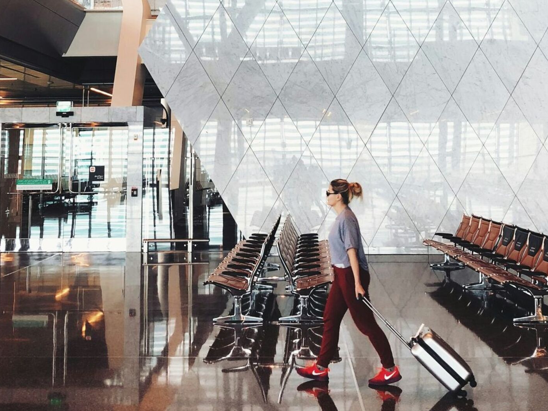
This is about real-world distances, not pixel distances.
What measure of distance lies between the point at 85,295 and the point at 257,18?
253 inches

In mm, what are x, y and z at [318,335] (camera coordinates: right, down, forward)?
(409, 1192, 5373)

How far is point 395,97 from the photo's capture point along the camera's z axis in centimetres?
1096

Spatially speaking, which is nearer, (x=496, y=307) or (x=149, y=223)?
(x=496, y=307)

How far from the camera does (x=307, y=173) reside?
11.0m

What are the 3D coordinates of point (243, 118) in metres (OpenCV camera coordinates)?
(-0.58, -1.63, 11.00)

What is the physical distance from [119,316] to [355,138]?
630 cm

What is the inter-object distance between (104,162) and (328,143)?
14.5 feet

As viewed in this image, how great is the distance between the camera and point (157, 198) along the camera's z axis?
11494 millimetres

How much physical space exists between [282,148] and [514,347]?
662 cm

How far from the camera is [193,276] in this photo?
8579 mm

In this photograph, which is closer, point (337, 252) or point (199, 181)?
point (337, 252)

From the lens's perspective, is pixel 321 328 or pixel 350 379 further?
pixel 321 328

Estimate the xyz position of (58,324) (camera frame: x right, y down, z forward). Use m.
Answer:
(-2.11, 1.17, 5.67)

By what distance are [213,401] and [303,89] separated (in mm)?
8056

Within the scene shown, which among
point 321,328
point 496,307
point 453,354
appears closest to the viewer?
point 453,354

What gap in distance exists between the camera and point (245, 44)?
11.1 metres

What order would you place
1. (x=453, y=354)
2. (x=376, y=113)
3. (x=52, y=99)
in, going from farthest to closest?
(x=52, y=99)
(x=376, y=113)
(x=453, y=354)

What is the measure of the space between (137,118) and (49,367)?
7.54 m

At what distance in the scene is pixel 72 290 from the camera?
292 inches

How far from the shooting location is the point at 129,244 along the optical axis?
36.7 feet

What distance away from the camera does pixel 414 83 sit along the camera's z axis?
11.0 metres

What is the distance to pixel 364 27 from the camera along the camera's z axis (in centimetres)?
1103
